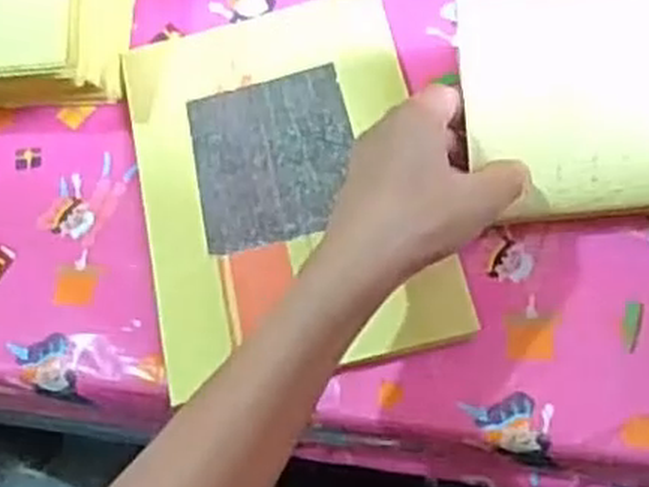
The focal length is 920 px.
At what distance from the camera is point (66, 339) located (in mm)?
501

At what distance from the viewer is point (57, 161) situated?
552 mm

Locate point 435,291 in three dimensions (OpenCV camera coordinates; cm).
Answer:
(5.7, 2.4, 46.6)

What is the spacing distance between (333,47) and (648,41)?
0.182m

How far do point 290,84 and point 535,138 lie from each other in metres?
0.156

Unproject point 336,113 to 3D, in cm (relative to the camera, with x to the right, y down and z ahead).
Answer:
(0.7, -7.5, 52.8)

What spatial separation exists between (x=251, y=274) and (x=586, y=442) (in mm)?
190

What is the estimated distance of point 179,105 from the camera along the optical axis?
0.540m

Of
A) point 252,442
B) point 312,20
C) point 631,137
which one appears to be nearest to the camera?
point 252,442

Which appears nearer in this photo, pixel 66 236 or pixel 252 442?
pixel 252 442

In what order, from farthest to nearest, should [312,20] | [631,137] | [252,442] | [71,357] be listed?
[312,20], [71,357], [631,137], [252,442]

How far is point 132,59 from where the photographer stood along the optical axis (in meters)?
0.566

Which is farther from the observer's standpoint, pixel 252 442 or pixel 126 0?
pixel 126 0

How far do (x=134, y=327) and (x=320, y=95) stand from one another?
17.0cm

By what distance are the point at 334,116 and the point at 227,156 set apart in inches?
2.60

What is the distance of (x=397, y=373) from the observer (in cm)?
47.0

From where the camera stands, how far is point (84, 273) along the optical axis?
1.695 feet

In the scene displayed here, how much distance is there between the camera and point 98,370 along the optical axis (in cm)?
49.6

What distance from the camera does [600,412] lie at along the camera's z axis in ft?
1.451

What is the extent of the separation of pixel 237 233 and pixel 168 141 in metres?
0.075

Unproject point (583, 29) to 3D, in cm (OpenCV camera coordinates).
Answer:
(12.9, -10.7, 45.7)

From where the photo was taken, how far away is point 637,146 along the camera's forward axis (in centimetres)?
45.2

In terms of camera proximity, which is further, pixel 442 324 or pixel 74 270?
pixel 74 270
